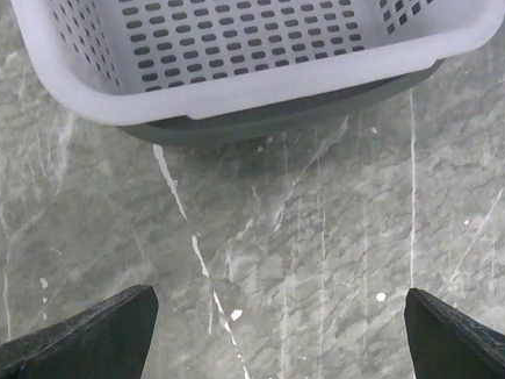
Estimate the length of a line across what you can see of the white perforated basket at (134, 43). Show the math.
Actual size ≈ 23.9 cm
Opposite edges: (26, 43), (483, 43)
Size in the image = 483 − 26 = 457 px
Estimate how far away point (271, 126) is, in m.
0.282
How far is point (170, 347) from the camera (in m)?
0.314
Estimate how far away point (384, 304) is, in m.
0.354
